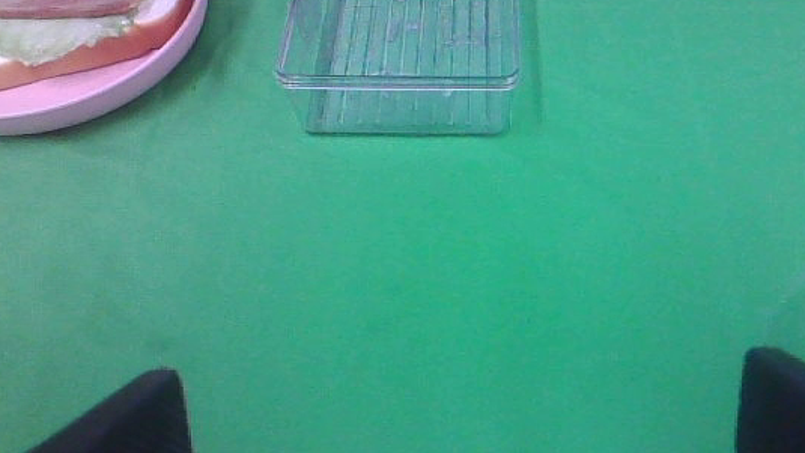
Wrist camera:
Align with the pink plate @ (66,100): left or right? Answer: Left.
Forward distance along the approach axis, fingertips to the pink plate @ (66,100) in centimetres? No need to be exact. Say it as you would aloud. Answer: Thirty-two centimetres.
